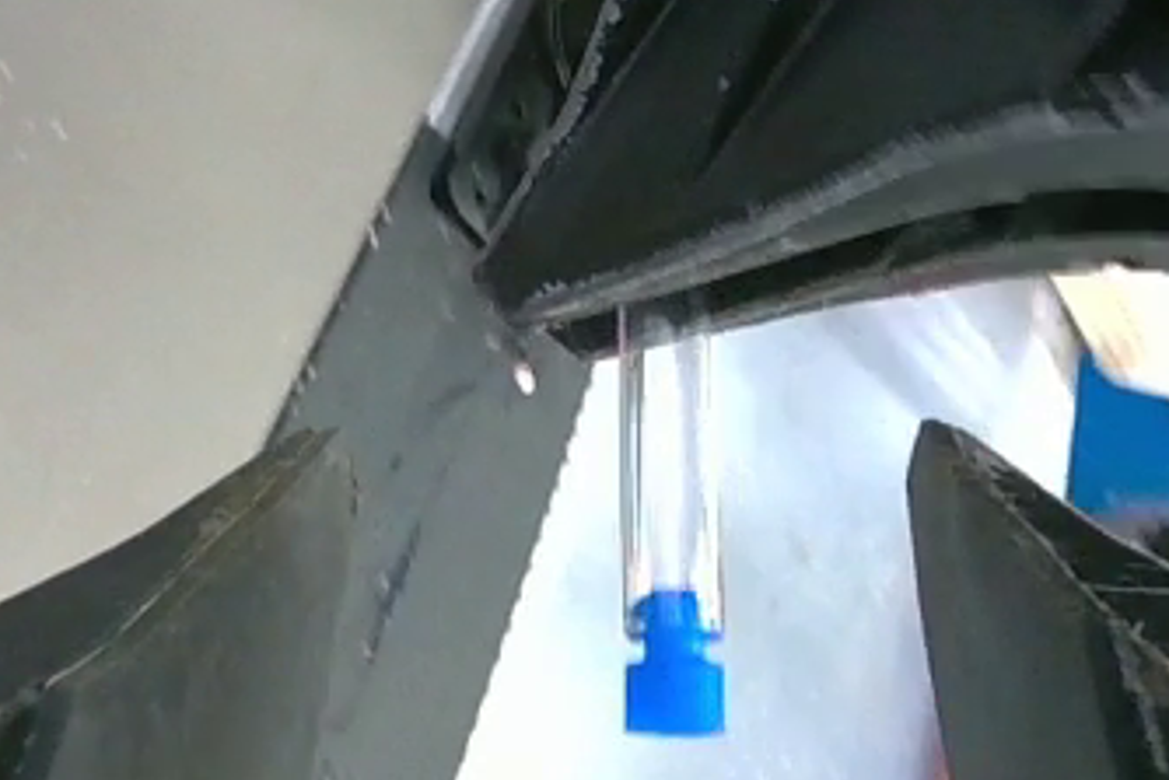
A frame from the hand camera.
How much length does the blue-capped tube at (673, 491) have? Round it. ~5 centimeters.
Would the blue-capped tube at (673, 491) go between two walls 3 centimeters apart? Reply YES or NO. YES.
From where this photo was taken, how far away is the blue cap at (673, 687)? Round it. ~17 centimeters.
